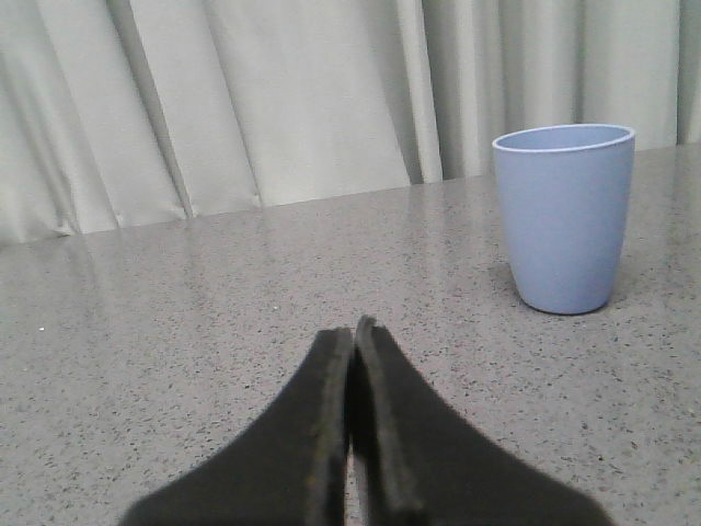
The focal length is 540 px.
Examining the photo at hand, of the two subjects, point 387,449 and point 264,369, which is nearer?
point 387,449

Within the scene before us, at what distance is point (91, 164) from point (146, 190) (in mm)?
68

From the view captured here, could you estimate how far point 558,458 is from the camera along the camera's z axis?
0.222 metres

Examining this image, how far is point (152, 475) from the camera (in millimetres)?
246

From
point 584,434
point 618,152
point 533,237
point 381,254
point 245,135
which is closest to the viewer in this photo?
point 584,434

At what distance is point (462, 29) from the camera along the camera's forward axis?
648 mm

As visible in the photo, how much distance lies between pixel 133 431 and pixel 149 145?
0.433 m

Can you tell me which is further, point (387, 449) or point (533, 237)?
point (533, 237)

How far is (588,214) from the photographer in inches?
11.61

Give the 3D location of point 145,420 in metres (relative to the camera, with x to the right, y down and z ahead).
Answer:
(-0.110, 0.097, 0.288)

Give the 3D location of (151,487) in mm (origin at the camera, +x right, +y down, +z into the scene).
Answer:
(-88, 109, 238)

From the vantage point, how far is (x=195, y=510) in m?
0.057

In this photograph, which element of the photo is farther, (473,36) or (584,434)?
(473,36)

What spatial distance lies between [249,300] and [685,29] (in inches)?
25.01

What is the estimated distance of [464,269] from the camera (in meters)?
0.418

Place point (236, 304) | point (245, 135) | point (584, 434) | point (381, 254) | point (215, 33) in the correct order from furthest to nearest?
point (245, 135)
point (215, 33)
point (381, 254)
point (236, 304)
point (584, 434)

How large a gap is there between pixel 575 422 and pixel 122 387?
25.1cm

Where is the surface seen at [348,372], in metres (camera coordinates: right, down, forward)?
(0.000, 0.025, 0.102)

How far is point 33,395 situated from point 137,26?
1.369 feet

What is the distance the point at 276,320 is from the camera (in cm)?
37.9

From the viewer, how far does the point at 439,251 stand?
46.1 cm

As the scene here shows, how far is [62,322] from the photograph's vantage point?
42.8 centimetres

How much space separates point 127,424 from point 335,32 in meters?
0.478
